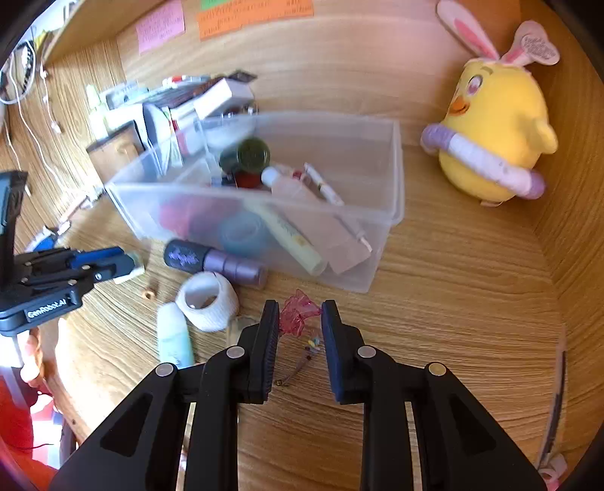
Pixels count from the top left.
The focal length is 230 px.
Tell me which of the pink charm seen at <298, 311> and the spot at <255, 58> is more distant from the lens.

the spot at <255, 58>

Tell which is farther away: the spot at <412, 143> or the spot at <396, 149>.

the spot at <412, 143>

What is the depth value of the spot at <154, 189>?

approx. 5.7 inches

